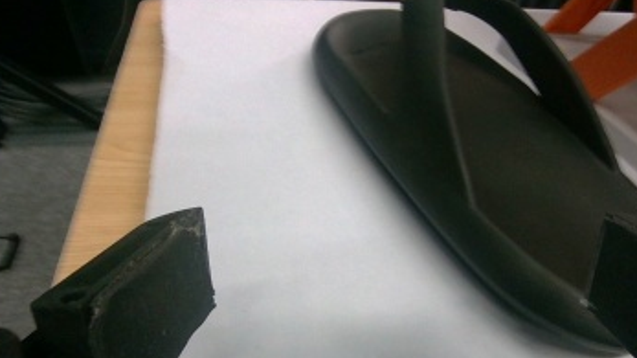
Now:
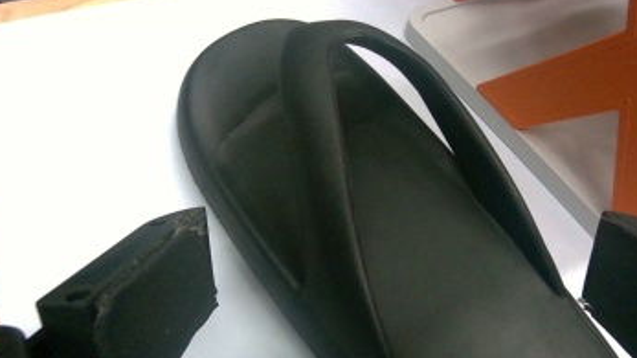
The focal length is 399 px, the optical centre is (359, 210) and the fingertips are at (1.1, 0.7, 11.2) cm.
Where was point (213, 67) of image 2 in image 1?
[349, 21]
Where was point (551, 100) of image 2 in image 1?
[625, 62]
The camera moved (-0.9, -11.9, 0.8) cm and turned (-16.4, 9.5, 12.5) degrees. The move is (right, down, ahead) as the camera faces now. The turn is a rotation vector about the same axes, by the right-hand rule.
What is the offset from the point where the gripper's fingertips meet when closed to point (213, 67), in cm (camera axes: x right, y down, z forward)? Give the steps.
In image 1: (349, 21)
Lens distortion: small
Without the rotation = (349, 21) rotated by (16.4, -9.5, -12.5) degrees = (207, -137)
Shift in y = -137 - 67 = -204 px
Pixels from centre = -137 - 210 = -347 px
Depth = (focal length * move down - pixels from centre * move ahead) / shift = (399 * (-11.9) - (-347) * 0.8) / (-204) = (-4748.1 - (-277.6)) / (-204) = -4470.5 / (-204) = 21.9 cm
Right of the camera = (x - centre x) * depth / focal length = (213 - 359) * 21.9 / 399 = -8.0 cm
Down from the camera = (y - centre y) * depth / focal length = (67 - 210) * 21.9 / 399 = -7.8 cm
Offset = (right, down, depth) - fingertips = (-8.0, -7.8, 21.9) - (1.1, 0.7, 11.2) = (-9.1, -8.5, 10.7) cm
If I closed now, would that point be between the fingertips? no
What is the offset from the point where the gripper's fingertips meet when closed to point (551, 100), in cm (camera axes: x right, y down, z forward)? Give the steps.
In image 1: (625, 62)
Lens distortion: small
Without the rotation = (625, 62) rotated by (16.4, -9.5, -12.5) degrees = (523, -121)
Shift in y = -121 - 100 = -221 px
Pixels from centre = -121 - 210 = -331 px
Depth = (focal length * move down - pixels from centre * move ahead) / shift = (399 * (-11.9) - (-331) * 0.8) / (-221) = (-4748.1 - (-264.8)) / (-221) = -4483.3 / (-221) = 20.3 cm
Right of the camera = (x - centre x) * depth / focal length = (551 - 359) * 20.3 / 399 = 9.8 cm
Down from the camera = (y - centre y) * depth / focal length = (100 - 210) * 20.3 / 399 = -5.6 cm
Offset = (right, down, depth) - fingertips = (9.8, -5.6, 20.3) - (1.1, 0.7, 11.2) = (8.7, -6.3, 9.1) cm
If I closed now, would that point be between the fingertips? no
